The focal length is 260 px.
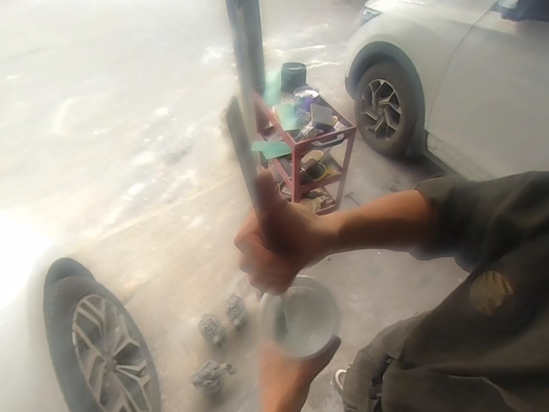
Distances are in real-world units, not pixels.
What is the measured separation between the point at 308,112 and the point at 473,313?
1160mm

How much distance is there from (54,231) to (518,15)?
8.768 ft

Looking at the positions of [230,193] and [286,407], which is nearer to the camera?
[286,407]

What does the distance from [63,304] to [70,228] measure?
1.21 meters

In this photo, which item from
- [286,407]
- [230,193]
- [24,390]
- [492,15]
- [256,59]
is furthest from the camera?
[230,193]

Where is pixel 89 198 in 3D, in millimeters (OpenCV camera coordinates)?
(-1394, -53, 1970)

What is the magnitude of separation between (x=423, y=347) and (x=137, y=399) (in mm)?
1103

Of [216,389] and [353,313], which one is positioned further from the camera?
[353,313]

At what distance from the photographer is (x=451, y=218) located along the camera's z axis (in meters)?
0.31

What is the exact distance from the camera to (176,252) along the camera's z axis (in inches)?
62.96

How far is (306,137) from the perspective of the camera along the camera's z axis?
4.059 ft

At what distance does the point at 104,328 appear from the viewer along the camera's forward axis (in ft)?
3.40

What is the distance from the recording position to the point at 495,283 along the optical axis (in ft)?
0.84

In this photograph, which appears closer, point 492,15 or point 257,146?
point 492,15

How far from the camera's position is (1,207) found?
5.701 ft

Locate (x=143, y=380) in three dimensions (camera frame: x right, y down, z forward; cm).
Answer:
(-57.9, 76.8, 115.3)

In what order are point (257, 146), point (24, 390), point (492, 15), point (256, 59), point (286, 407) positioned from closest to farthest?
1. point (286, 407)
2. point (24, 390)
3. point (492, 15)
4. point (256, 59)
5. point (257, 146)

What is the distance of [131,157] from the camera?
87.11 inches

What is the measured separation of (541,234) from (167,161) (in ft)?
7.90

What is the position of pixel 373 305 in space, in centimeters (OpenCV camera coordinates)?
(53.4, 53.4, 140.9)

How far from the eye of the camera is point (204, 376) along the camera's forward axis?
1.10 m

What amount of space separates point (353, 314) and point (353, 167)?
3.596 ft

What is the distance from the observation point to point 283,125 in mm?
1311
